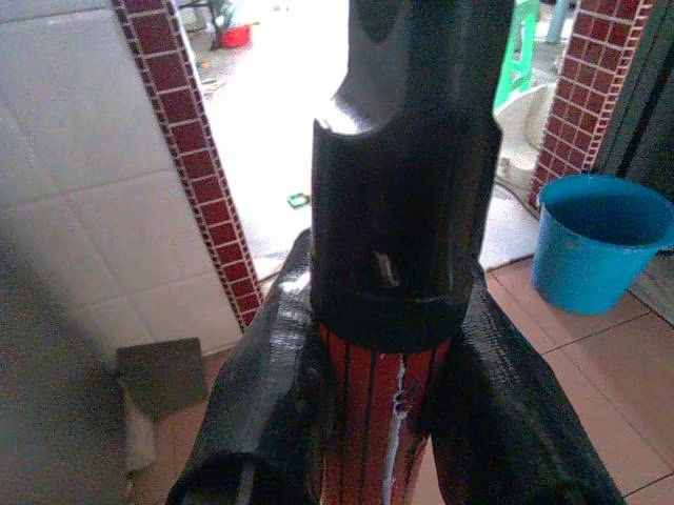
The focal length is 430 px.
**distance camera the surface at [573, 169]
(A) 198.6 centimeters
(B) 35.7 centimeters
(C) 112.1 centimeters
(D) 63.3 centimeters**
(C)

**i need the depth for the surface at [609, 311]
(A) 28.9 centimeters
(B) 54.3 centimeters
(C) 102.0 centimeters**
(C)

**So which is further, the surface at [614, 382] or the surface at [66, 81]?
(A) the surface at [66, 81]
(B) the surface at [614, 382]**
(B)

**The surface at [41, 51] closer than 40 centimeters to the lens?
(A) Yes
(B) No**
(B)

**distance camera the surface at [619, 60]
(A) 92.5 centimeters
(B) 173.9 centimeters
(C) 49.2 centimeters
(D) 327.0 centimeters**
(A)

